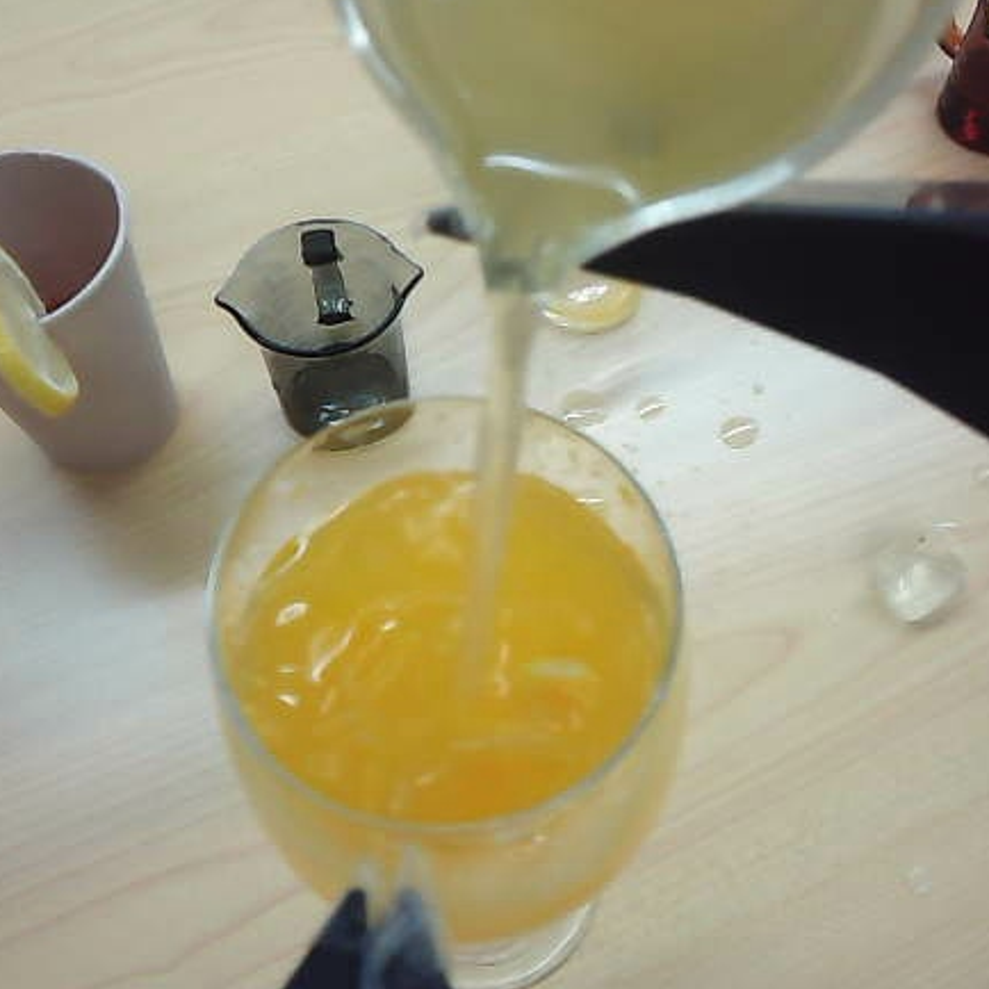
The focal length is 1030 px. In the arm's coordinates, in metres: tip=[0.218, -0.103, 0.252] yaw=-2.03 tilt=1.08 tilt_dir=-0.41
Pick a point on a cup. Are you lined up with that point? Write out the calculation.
Cup: pixel (51, 208)
Going straight down, the gripper lands: below the image
Offset right in the image: about -0.146 m
Offset up in the image: about 0.251 m
Image right, in the arm's axes = (cos(yaw), sin(yaw)) = (cos(-2.03), sin(-2.03)) = (-0.443, -0.896)
Image up, in the arm's axes = (-sin(yaw), cos(yaw)) = (0.896, -0.443)
Move = offset right * image right + offset up * image up = -0.146 * (-0.443, -0.896) + 0.251 * (0.896, -0.443) = (0.290, 0.020) m
Goal = tip + move = (0.218, -0.103) + (0.290, 0.020) = (0.508, -0.083) m
Length of the move = sqrt(0.290^2 + 0.020^2) = 0.291 m
Lined up (within 0.02 m)? 0.291 >= 0.02, so no
